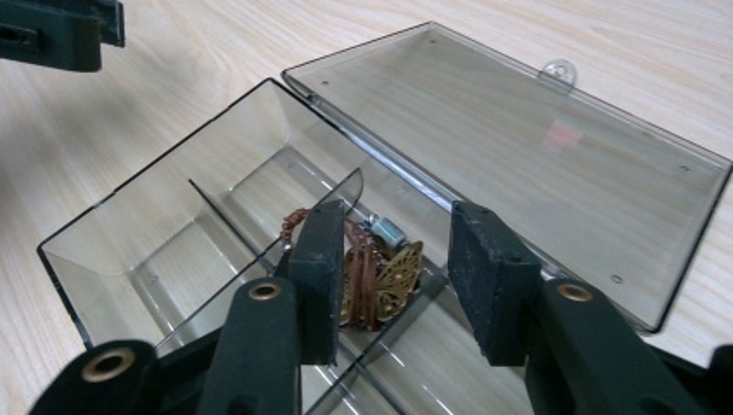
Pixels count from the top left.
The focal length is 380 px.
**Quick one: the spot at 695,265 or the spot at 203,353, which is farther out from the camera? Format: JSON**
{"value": "spot at 695,265"}

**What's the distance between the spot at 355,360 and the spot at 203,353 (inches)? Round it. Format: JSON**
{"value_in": 3}

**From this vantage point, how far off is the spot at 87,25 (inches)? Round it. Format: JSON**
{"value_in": 6}

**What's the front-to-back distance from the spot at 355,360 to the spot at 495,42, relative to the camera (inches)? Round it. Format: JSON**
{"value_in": 4}

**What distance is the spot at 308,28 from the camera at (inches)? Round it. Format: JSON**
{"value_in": 11}

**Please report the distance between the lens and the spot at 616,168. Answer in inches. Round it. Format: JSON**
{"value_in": 7}

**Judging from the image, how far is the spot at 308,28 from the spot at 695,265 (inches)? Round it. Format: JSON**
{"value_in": 10}

